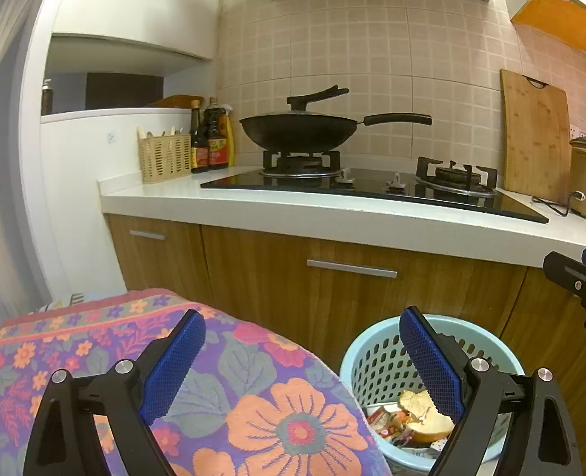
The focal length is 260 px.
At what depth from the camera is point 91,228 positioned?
58.8 cm

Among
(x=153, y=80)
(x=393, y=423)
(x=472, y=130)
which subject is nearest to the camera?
(x=393, y=423)

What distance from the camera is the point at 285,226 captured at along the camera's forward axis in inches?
16.02

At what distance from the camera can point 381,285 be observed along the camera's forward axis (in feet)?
1.309

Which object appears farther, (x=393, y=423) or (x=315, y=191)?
(x=315, y=191)

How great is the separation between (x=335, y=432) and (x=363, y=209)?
0.934ft

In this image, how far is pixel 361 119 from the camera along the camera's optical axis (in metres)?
0.841

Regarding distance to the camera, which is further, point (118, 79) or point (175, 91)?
point (175, 91)

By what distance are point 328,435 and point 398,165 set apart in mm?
870

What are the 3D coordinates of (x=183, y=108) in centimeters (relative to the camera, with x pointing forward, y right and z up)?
(85.5, -42.4, 49.7)

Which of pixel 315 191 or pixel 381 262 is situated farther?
pixel 315 191

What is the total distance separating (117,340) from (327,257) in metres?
0.332

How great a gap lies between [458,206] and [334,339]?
33.2 centimetres

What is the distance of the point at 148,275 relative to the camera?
0.639 metres

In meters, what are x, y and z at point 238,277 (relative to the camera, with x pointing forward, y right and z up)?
(0.506, -0.107, -0.077)

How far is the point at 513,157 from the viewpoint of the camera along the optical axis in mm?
609

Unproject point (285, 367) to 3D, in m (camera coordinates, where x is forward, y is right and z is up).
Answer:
(0.231, -0.008, -0.125)

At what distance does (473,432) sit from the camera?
3.9 centimetres

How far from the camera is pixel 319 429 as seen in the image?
0.165 metres

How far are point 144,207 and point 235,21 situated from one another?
95.4cm

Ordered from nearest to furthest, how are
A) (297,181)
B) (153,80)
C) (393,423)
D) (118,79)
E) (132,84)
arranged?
(393,423) → (297,181) → (118,79) → (132,84) → (153,80)

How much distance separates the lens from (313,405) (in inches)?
7.41

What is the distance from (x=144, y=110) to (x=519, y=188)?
1.282m
